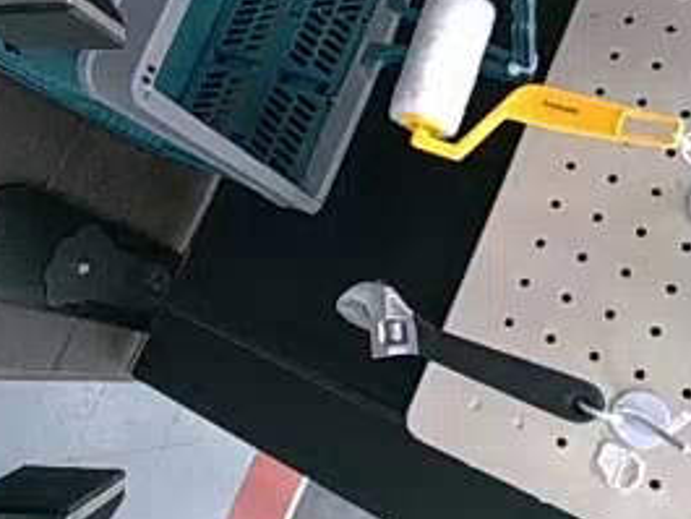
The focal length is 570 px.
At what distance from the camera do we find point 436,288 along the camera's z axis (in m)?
0.433

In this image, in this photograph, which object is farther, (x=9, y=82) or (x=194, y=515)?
(x=194, y=515)

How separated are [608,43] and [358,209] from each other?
0.743ft

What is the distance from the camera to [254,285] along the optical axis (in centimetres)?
49.8

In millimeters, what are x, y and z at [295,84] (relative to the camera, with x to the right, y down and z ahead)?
(-36, -133, 434)

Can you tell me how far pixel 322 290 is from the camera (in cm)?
47.1

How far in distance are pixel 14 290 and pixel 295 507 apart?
340.9 cm

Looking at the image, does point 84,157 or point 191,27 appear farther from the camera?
point 191,27

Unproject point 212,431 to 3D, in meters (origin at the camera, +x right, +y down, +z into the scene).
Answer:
(-0.503, 0.661, 2.234)

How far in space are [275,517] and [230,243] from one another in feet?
10.064

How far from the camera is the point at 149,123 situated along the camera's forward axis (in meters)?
0.274

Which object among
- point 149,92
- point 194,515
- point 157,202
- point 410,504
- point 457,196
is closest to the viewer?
point 149,92

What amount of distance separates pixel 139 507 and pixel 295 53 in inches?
77.15

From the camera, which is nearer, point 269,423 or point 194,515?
point 269,423

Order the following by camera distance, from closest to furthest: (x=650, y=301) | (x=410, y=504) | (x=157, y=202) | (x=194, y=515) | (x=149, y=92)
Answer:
(x=149, y=92) < (x=650, y=301) < (x=410, y=504) < (x=157, y=202) < (x=194, y=515)

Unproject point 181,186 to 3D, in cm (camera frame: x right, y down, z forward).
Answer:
(-14.2, -6.4, 51.0)

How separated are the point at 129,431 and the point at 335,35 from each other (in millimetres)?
1662

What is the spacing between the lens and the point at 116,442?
5.756ft

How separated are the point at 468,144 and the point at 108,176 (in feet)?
0.890

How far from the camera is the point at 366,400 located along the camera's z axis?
0.397 meters

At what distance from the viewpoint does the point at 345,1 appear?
43.0 centimetres

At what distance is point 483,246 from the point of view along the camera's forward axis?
38.4 centimetres

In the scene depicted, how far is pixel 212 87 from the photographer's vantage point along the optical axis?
455 millimetres
